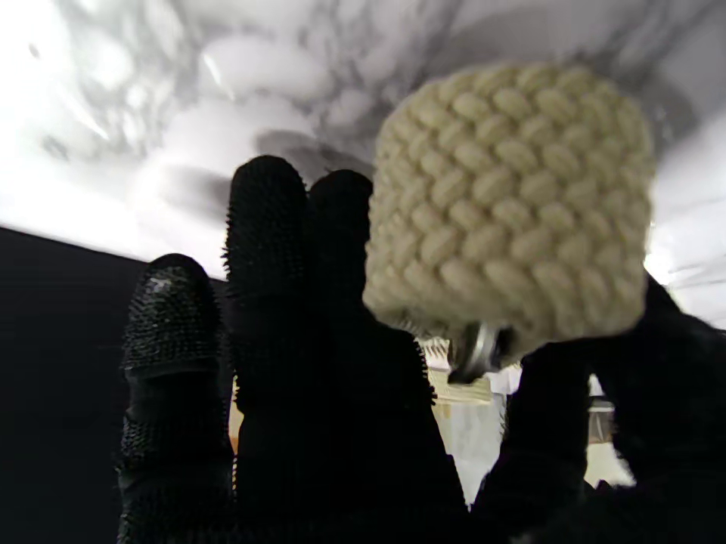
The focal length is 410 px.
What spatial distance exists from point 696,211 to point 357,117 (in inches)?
4.03

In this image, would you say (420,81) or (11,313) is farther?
(11,313)

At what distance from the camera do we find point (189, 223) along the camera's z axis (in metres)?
0.13

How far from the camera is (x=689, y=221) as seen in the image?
118 millimetres

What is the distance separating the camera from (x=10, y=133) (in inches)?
3.70

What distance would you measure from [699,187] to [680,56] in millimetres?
52

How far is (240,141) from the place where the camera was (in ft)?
0.31

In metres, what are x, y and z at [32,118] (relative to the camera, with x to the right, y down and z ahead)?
(-0.068, -0.032, 0.089)

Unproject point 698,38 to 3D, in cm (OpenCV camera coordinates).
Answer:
(5.3, -3.7, 6.2)

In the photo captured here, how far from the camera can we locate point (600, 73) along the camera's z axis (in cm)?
7.0

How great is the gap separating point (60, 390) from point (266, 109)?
11.8 cm

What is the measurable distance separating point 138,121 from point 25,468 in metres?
0.11

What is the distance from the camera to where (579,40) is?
0.06 m

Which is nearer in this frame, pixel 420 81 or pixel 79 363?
pixel 420 81

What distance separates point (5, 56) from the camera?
0.07 m

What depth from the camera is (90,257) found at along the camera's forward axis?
15.2cm

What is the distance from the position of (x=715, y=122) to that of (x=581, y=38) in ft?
0.13

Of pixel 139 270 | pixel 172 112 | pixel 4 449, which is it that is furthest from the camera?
pixel 139 270

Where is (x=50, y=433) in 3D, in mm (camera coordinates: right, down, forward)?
(-97, 50, 133)

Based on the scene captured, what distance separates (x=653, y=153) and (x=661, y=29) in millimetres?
36

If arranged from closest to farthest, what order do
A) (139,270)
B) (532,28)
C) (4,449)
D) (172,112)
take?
(532,28)
(172,112)
(4,449)
(139,270)

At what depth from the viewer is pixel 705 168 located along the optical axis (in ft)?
0.30
